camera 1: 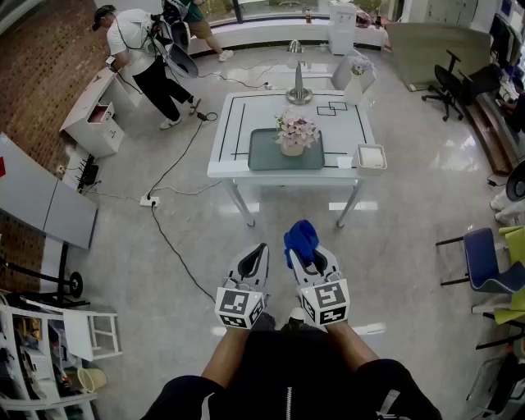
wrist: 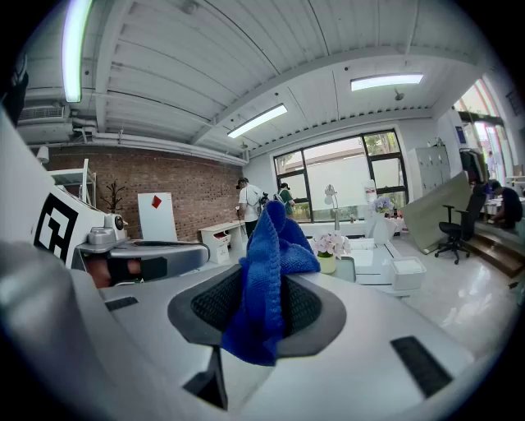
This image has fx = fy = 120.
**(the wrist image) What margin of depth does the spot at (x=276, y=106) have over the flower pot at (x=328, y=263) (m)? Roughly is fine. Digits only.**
1.1

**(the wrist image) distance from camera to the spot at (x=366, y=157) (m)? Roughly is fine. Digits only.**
2.5

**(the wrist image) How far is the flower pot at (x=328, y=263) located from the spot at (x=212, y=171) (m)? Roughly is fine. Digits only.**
3.4

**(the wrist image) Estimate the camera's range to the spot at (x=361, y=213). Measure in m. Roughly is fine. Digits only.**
2.7

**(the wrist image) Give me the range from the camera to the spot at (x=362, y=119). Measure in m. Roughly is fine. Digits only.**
2.1

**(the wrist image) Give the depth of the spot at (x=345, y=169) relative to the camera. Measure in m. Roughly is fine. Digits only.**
2.8

